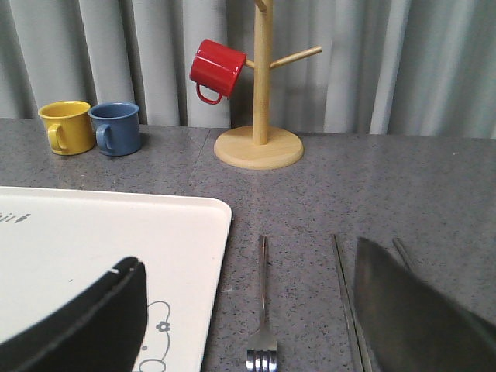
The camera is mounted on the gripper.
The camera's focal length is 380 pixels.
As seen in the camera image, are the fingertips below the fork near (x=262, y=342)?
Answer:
no
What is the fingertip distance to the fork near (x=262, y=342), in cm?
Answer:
about 22.7 centimetres
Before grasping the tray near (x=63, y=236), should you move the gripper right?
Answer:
no
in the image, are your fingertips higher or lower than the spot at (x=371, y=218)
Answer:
lower
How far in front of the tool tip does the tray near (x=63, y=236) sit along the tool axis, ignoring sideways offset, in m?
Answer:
about 0.281 metres
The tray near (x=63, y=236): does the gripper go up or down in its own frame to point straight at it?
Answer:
down
